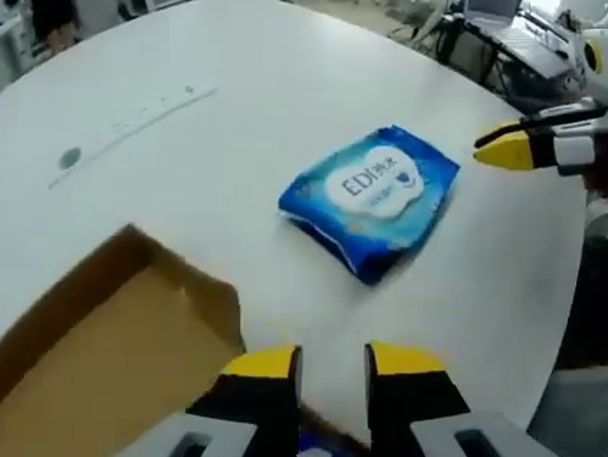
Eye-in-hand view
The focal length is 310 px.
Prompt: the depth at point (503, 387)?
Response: 20.5 centimeters

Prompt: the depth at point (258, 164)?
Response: 33.4 centimeters

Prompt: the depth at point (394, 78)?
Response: 48.2 centimeters

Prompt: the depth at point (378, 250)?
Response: 23.5 centimeters

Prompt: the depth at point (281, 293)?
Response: 25.2 centimeters

